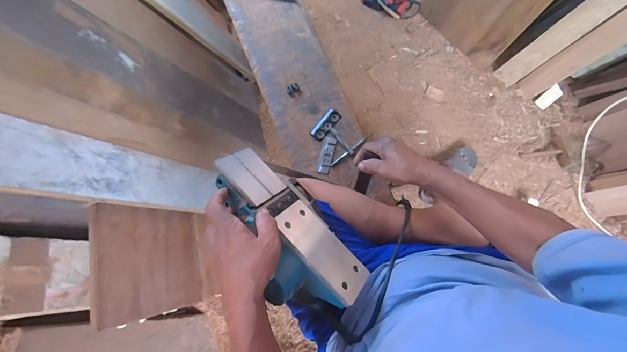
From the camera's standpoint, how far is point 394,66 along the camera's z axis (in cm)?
135.0

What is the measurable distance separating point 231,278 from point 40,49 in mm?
565

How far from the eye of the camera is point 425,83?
1314 mm

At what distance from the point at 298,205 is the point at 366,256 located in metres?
0.16

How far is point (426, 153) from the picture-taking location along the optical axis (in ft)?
4.18

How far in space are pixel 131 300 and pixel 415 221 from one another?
0.58 metres

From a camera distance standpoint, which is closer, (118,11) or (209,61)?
(118,11)

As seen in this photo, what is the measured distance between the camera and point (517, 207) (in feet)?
1.34

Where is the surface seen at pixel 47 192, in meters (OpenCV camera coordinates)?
(-0.430, 0.027, 0.485)

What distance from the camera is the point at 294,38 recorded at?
737mm

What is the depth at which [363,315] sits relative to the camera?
0.46 metres

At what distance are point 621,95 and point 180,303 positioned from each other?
169.7 cm

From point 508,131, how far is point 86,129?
1.41 metres

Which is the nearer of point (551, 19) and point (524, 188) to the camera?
point (524, 188)

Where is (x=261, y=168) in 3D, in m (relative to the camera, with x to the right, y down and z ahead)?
(-0.083, -0.011, 0.475)

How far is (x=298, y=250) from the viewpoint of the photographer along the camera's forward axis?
41.2cm

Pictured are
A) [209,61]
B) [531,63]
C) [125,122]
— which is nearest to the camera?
[125,122]

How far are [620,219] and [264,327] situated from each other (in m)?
1.46

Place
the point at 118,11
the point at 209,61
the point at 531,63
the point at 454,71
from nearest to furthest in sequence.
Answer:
the point at 118,11 < the point at 209,61 < the point at 531,63 < the point at 454,71

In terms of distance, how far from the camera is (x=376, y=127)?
4.370 feet

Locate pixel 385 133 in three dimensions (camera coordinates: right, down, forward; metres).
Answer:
(0.316, -0.187, 1.314)

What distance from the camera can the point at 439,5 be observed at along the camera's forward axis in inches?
51.12
